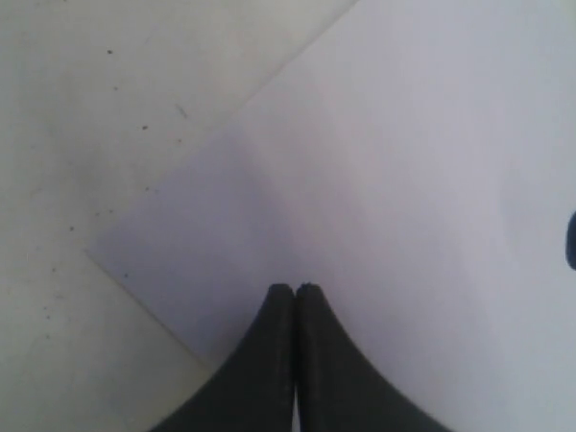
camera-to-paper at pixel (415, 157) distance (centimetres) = 17.5
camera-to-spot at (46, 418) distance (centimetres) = 11.2
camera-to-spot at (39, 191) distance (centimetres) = 11.6
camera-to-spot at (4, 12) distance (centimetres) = 11.5
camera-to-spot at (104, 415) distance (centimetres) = 11.8
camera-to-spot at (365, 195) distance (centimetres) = 16.3
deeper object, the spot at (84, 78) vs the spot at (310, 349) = spot at (84, 78)
